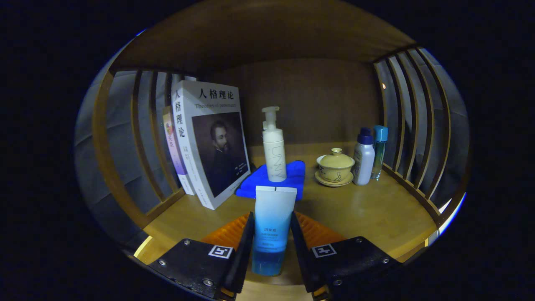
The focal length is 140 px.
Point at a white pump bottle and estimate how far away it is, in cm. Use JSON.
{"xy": [273, 146], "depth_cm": 26.5}
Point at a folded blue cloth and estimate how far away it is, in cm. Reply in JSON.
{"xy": [292, 175], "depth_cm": 30.0}
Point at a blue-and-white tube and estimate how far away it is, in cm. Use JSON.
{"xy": [271, 228], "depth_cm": 11.6}
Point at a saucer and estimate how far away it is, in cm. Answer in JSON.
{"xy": [335, 184], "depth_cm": 24.9}
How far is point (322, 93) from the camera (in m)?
0.30
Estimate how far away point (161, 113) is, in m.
0.21
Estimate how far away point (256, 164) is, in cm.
39.3
